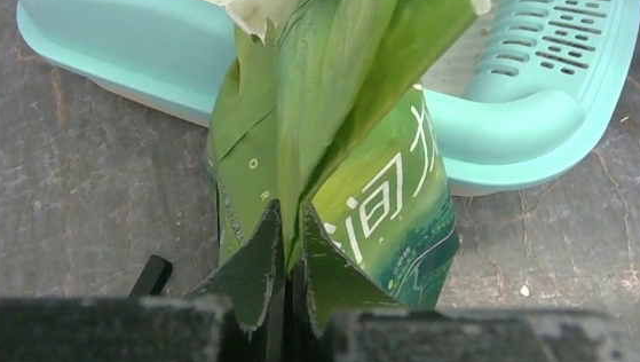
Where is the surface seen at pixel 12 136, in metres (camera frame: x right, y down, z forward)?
(-0.292, -0.042, 0.452)

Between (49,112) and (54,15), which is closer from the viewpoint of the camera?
(54,15)

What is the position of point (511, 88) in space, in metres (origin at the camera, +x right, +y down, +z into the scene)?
(0.118, -0.057, 0.307)

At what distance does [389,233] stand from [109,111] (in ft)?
1.15

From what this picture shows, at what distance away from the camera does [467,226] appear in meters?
0.39

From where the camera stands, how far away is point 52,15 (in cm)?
33.7

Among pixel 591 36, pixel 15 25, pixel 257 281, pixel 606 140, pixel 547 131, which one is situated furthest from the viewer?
pixel 15 25

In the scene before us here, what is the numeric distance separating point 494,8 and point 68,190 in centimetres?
41.8

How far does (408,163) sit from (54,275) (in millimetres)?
330

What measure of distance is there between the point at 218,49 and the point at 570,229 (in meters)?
0.29

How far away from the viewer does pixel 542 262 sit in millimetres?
370

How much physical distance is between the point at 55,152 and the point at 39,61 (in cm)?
11.5

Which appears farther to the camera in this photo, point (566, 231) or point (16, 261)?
point (16, 261)

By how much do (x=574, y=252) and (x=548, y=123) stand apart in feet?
0.43

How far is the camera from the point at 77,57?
359mm

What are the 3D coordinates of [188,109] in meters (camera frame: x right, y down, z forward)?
(-0.093, -0.050, 0.342)

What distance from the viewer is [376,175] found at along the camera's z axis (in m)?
0.18

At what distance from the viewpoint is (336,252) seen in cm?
10.4

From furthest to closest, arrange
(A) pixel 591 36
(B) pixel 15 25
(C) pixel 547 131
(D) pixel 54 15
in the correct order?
(B) pixel 15 25 → (D) pixel 54 15 → (A) pixel 591 36 → (C) pixel 547 131

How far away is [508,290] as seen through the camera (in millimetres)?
365

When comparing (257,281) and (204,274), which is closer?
(257,281)

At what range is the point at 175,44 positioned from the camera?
12.07 inches

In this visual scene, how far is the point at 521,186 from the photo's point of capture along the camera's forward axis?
0.30m
